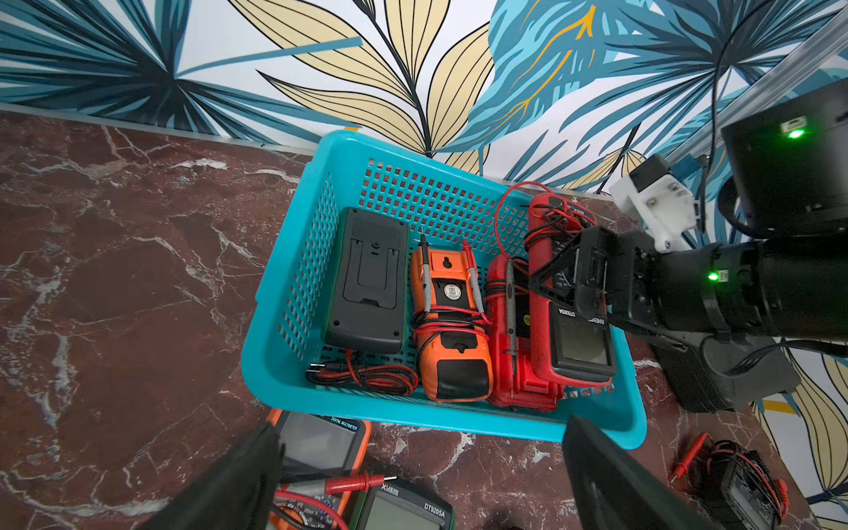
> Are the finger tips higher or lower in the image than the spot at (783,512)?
Higher.
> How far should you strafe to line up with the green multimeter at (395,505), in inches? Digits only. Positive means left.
0.9
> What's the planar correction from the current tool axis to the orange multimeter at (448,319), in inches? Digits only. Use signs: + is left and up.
(-1.1, -4.2)
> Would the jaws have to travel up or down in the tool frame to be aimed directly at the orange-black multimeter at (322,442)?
down
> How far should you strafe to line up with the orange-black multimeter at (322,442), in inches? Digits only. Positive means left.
3.2
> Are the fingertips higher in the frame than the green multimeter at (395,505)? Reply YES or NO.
YES.
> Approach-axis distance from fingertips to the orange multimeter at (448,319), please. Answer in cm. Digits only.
20.0
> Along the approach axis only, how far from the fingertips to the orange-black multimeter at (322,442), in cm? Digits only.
8.9
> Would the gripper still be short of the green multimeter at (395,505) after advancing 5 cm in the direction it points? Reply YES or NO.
YES.
